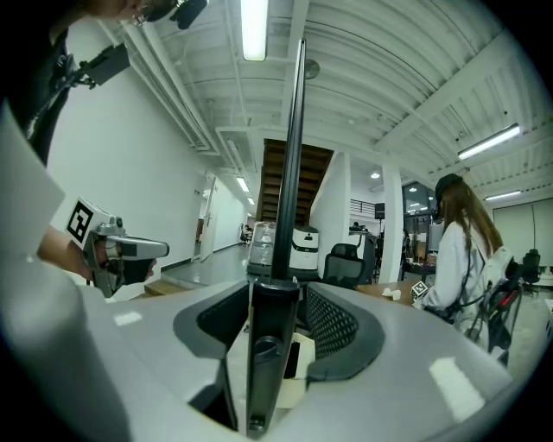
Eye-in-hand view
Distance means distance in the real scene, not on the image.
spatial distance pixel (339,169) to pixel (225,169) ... 2.7 metres.
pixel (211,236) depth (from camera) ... 3.3 metres.
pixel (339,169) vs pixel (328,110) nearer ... Pixel (328,110).
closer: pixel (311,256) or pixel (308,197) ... Pixel (311,256).
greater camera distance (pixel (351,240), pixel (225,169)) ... Pixel (225,169).
